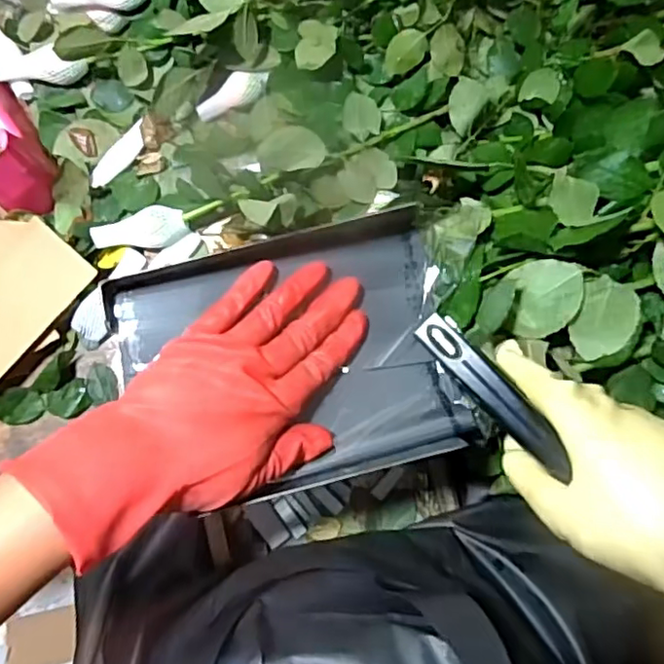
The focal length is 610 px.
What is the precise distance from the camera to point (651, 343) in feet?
1.408

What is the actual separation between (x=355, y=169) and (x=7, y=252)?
1.020 ft

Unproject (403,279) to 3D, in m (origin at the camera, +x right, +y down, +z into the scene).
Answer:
(0.047, -0.037, 0.415)

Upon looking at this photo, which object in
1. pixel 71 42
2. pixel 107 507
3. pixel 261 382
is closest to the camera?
pixel 107 507

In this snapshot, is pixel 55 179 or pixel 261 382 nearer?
pixel 261 382

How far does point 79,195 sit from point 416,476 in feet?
1.286

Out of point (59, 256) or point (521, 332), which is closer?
point (521, 332)

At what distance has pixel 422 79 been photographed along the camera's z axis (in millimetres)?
489

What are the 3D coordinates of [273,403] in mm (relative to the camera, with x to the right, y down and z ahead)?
(-36, 41, 360)

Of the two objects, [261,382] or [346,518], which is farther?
[346,518]

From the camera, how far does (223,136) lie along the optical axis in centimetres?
55.6

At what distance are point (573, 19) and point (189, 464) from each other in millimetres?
508

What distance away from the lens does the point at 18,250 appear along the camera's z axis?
20.16 inches

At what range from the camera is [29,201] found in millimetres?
503

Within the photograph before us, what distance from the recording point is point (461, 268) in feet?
1.354

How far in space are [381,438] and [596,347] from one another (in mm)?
155

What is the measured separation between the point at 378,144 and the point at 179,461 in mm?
322

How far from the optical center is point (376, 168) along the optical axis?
1.665 ft

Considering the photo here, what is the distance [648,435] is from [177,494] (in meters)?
0.258

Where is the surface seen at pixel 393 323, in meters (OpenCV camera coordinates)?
(0.040, -0.007, 0.417)

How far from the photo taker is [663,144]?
45.1 cm

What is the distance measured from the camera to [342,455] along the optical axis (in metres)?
0.397

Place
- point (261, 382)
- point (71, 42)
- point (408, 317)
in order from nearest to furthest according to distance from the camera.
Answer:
point (261, 382) → point (408, 317) → point (71, 42)
